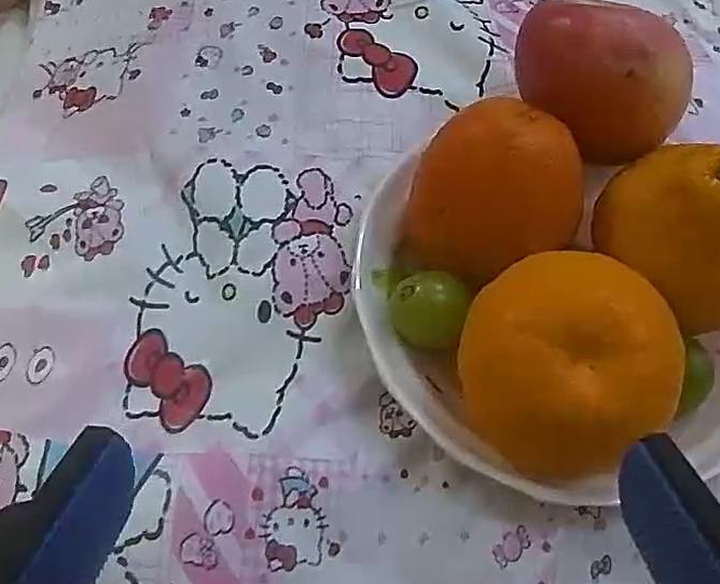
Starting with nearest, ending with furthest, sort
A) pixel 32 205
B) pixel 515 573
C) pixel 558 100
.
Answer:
pixel 515 573 → pixel 558 100 → pixel 32 205

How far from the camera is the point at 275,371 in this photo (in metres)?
0.27

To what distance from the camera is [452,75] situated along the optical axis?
35.1 cm

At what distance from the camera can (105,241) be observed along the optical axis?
29.6 cm

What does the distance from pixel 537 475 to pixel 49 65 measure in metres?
0.36

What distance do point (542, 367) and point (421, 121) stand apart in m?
0.17

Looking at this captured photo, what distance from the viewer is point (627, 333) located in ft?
0.67

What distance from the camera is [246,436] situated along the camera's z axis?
251mm

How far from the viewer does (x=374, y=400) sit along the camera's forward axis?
0.859 feet

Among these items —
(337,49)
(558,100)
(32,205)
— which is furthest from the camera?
(337,49)

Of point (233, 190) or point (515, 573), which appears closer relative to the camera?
point (515, 573)

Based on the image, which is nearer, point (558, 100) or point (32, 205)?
point (558, 100)

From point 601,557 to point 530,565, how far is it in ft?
0.10

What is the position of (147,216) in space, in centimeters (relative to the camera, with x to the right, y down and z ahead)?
(-10.2, -3.6, 30.5)

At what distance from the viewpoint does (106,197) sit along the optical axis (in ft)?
1.02

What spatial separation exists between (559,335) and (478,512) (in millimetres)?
80

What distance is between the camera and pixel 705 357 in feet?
0.82

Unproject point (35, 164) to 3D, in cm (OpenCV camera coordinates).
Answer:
(-17.4, -6.6, 32.0)

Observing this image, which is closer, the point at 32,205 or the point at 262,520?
the point at 262,520

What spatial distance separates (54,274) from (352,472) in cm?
16.5

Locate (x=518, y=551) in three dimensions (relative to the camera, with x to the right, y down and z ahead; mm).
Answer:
(59, 99, 233)

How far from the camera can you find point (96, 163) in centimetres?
32.2

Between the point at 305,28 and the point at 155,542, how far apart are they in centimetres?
28.8
